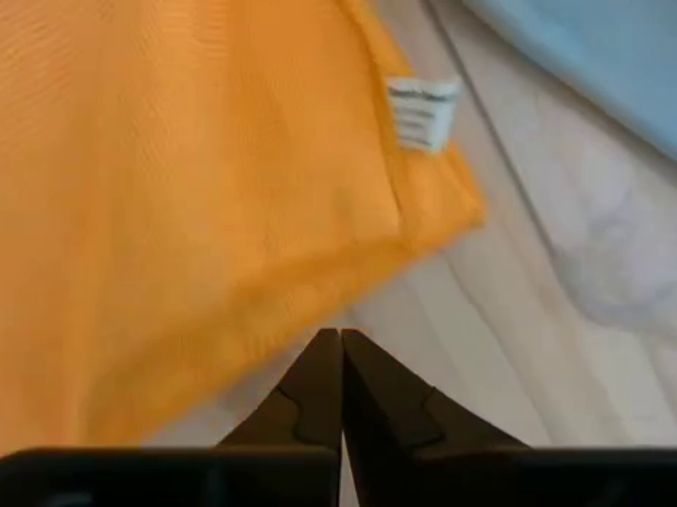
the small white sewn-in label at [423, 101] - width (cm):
1.8
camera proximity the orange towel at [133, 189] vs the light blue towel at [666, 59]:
orange towel
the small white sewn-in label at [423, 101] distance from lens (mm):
146
